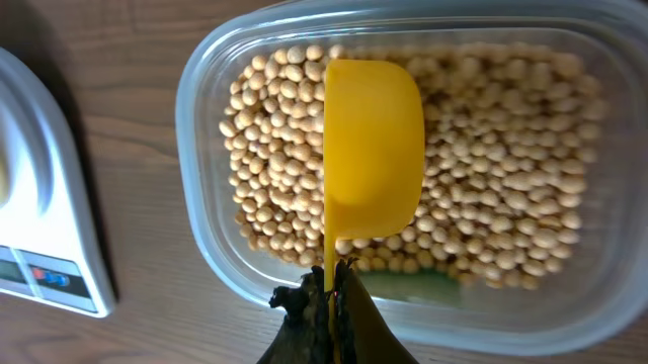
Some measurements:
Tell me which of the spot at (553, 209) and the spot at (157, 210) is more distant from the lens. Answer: The spot at (157, 210).
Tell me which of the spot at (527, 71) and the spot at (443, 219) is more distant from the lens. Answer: The spot at (443, 219).
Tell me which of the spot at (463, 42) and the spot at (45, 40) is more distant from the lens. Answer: The spot at (45, 40).
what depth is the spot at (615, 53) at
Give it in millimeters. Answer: About 90 mm.
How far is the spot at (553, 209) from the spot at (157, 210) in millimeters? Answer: About 238 mm.
